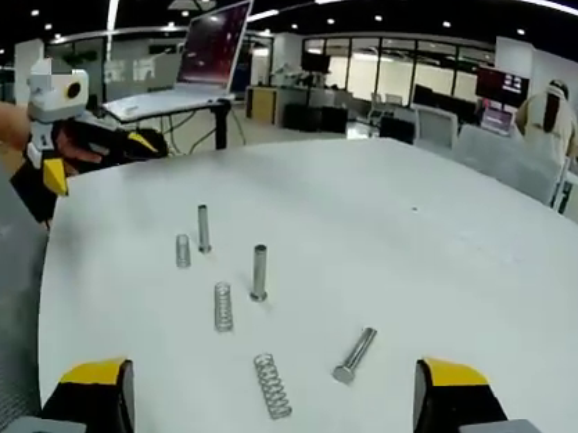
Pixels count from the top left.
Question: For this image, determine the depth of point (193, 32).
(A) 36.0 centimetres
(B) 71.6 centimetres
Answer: B

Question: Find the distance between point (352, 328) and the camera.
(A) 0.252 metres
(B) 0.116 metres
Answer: A

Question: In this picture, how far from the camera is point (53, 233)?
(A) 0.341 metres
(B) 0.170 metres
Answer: A

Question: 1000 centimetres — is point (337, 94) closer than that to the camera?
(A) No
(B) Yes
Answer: B

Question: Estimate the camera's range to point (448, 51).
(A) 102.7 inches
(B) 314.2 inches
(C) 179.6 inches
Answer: C

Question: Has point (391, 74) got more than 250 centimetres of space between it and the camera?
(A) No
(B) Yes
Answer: B

